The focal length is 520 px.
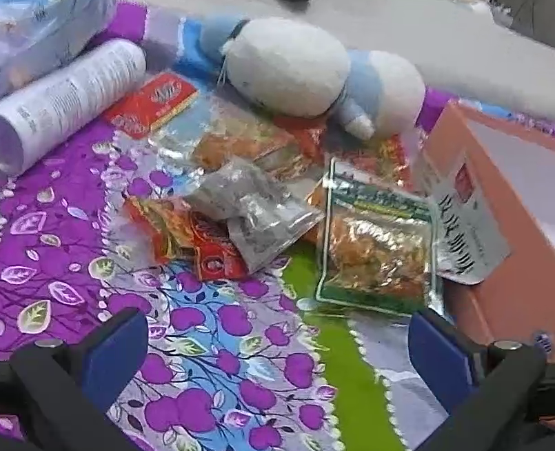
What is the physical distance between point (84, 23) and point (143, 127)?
0.12 metres

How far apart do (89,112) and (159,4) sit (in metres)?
0.23

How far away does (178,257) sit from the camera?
375 mm

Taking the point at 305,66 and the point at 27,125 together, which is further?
the point at 305,66

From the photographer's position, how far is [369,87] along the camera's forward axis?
54.7 cm

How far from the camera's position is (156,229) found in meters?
0.38

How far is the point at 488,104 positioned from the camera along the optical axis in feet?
2.60

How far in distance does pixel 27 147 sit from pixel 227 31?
0.938 feet

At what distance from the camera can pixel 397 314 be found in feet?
1.29

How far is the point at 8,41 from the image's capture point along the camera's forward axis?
1.329 feet

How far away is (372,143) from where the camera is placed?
573mm

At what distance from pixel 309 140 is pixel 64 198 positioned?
0.858 ft

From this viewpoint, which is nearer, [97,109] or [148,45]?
[97,109]

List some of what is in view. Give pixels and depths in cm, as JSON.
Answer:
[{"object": "plush toy", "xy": [316, 67], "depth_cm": 51.9}, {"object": "white can", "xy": [60, 102], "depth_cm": 39.0}, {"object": "green-edged packet", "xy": [374, 238], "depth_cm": 41.7}, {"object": "pink box", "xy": [543, 274], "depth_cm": 33.9}]

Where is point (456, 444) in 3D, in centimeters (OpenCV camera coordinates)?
(2.6, 3.2, 6.7)

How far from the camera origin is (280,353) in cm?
33.9

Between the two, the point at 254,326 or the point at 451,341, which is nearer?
the point at 451,341

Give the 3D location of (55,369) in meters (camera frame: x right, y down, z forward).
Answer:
(-0.041, 0.027, 0.087)
